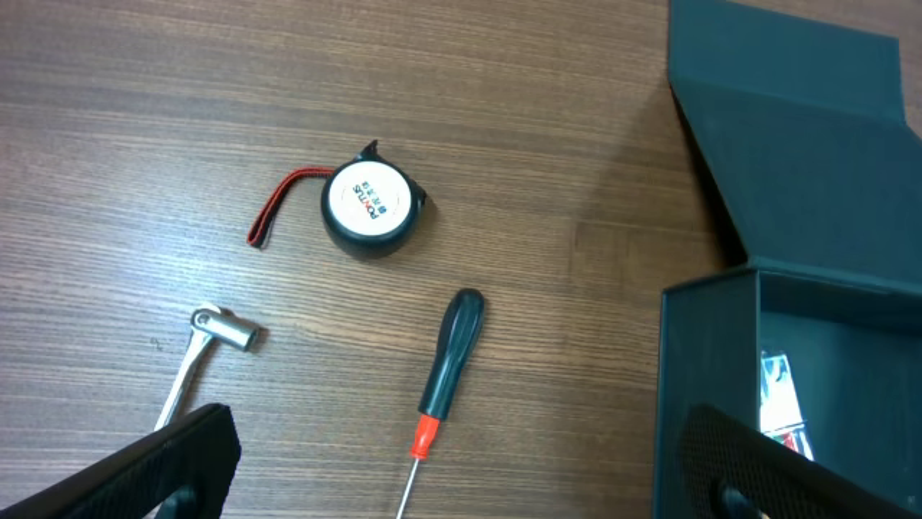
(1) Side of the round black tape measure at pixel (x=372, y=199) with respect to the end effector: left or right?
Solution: left
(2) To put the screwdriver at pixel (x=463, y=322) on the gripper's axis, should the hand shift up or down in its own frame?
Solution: down
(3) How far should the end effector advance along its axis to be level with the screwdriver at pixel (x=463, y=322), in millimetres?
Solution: 155 mm
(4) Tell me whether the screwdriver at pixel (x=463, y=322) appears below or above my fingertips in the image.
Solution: above
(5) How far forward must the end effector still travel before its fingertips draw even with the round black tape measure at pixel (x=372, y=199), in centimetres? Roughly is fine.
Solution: 17 cm
